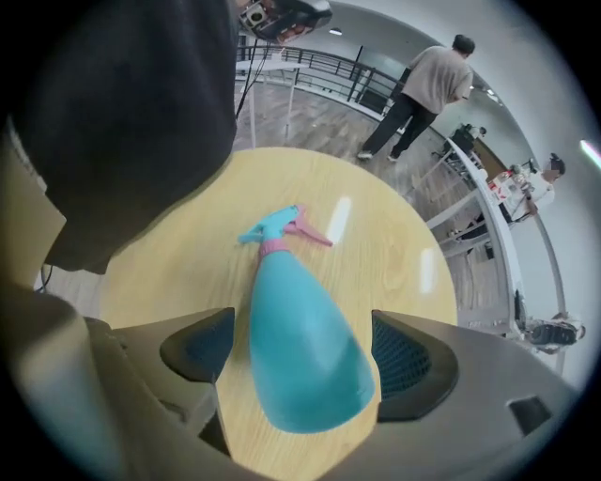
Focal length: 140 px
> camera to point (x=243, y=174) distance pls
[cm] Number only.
23.4
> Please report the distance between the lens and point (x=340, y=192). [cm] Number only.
25.3
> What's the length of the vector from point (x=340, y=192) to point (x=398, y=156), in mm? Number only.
2443
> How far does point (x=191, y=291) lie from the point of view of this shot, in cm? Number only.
15.0
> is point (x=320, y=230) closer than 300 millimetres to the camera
yes
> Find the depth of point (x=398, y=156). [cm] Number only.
176.2
